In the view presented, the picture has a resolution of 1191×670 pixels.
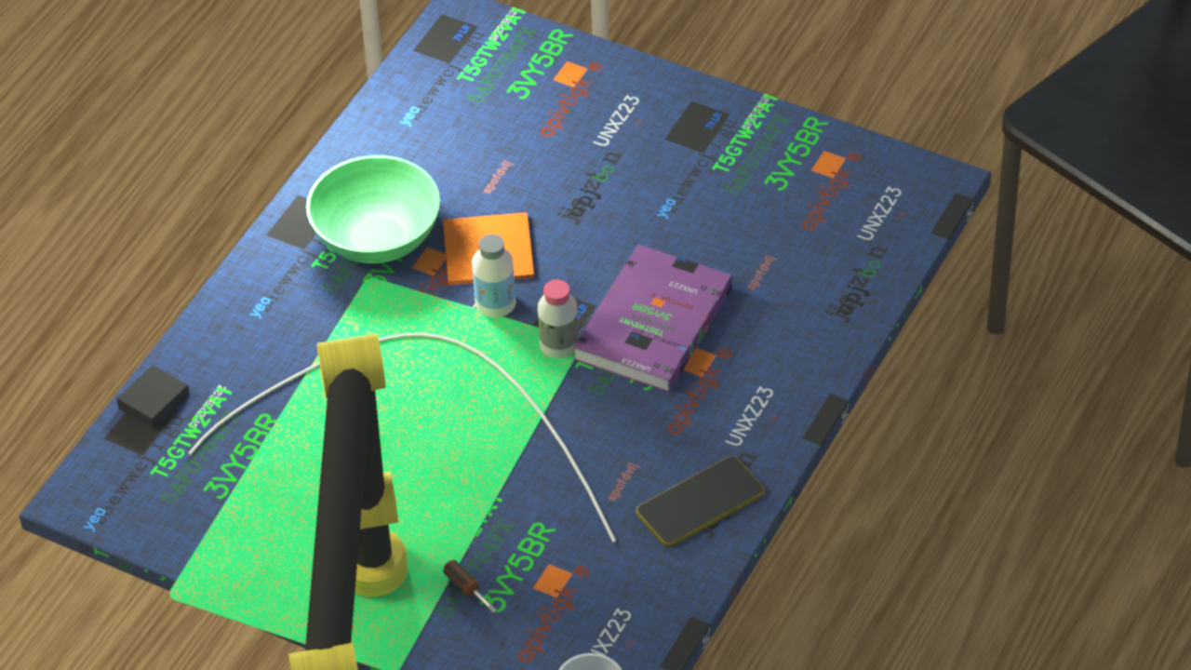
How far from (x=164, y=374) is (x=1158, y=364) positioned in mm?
1864

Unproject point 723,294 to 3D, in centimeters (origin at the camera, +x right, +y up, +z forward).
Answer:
(15.4, 4.9, 414.0)

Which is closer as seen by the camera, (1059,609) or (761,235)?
(761,235)

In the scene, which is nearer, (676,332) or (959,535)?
(676,332)

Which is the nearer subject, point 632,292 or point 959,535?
point 632,292

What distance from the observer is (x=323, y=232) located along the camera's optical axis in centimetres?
421.0

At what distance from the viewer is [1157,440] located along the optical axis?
17.119 ft

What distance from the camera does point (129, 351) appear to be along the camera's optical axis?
17.685ft

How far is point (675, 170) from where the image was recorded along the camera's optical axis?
169.36 inches

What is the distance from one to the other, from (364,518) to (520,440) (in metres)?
0.303

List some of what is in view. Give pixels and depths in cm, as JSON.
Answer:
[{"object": "tile", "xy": [470, 235], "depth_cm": 422.7}, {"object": "screwdriver", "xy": [464, 581], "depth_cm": 385.3}]

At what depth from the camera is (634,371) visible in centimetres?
406.3

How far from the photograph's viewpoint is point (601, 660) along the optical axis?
12.150 ft

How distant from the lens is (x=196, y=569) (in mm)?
3901

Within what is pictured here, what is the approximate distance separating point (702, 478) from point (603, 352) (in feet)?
0.710

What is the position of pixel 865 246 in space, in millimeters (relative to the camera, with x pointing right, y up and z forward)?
(331, 109, 4208)

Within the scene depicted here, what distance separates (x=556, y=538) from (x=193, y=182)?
1.883 metres

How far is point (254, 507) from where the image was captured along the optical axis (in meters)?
3.958
